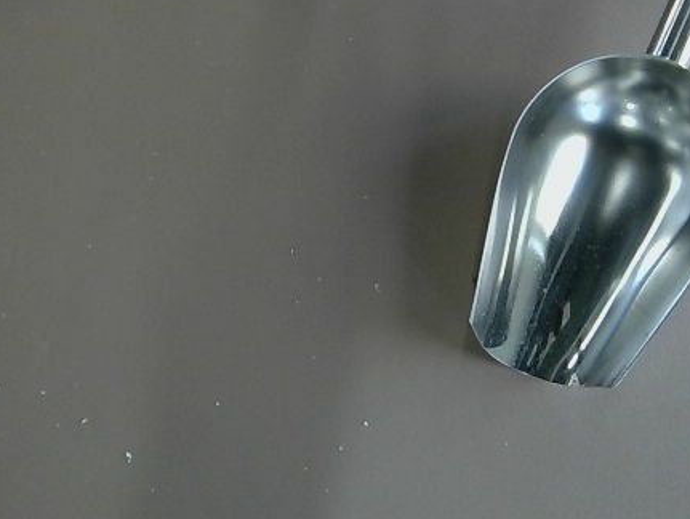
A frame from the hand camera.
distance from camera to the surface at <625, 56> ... 29.1 centimetres
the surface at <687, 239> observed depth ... 30.5 centimetres
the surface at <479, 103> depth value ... 34.4 centimetres
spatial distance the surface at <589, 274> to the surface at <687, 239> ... 4.2 centimetres
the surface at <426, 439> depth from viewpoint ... 34.4 centimetres
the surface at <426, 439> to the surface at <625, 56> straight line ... 18.8 centimetres
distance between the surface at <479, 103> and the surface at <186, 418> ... 20.2 centimetres
